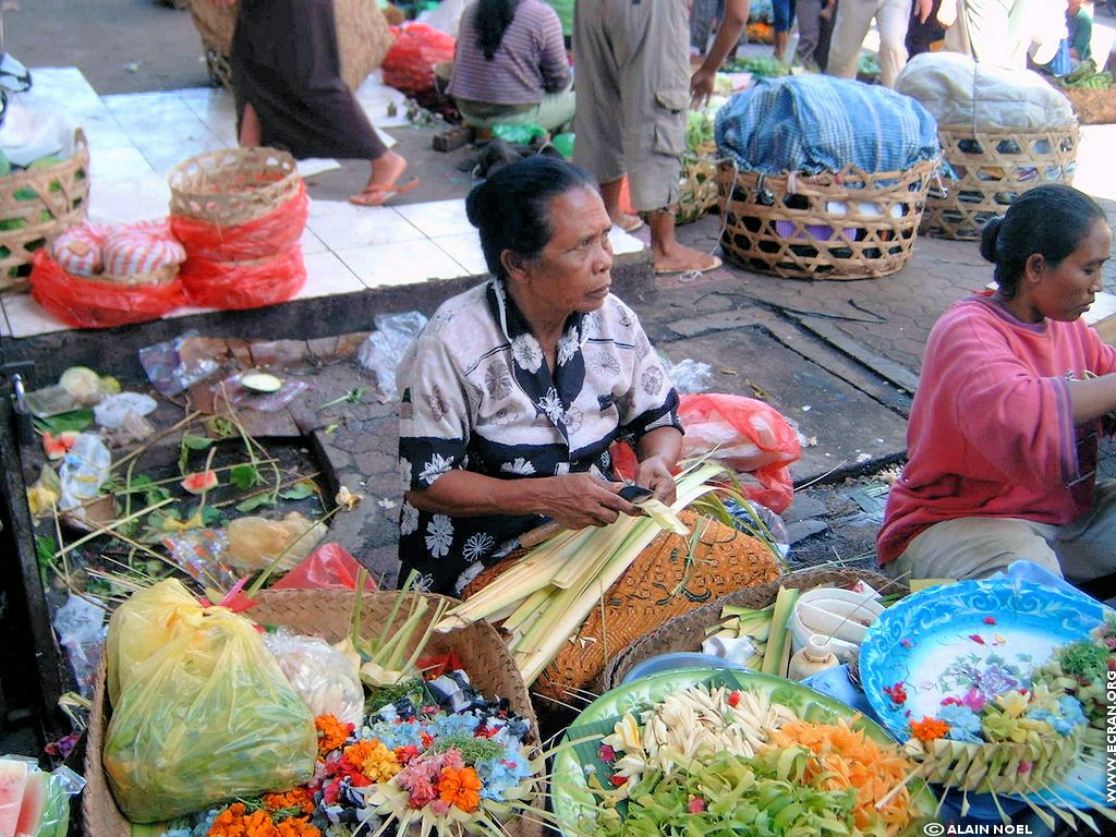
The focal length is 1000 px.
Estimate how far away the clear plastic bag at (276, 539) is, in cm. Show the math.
Edges: (225, 545), (325, 533)
Real span ~ 33.0 cm
Span in the image = sqrt((325 - 225)**2 + (545 - 533)**2) = 101 px
Depth = focal length * real span / span in the image = 1000 * 33.0 / 101 = 326.7 cm
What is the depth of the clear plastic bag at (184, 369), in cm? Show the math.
Edges: (142, 367), (210, 338)
Real span ~ 31.5 cm
Span in the image = sqrt((210 - 142)**2 + (367 - 338)**2) = 74 px
Depth = focal length * real span / span in the image = 1000 * 31.5 / 74 = 425.7 cm
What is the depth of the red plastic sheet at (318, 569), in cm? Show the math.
Edges: (271, 586), (377, 587)
Real span ~ 30.1 cm
Span in the image = sqrt((377 - 271)**2 + (587 - 586)**2) = 106 px
Depth = focal length * real span / span in the image = 1000 * 30.1 / 106 = 284.0 cm
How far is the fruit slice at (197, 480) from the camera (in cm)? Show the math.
Edges: (181, 486), (217, 477)
Real span ~ 13.7 cm
Span in the image = sqrt((217 - 181)**2 + (486 - 477)**2) = 37 px
Depth = focal length * real span / span in the image = 1000 * 13.7 / 37 = 370.3 cm
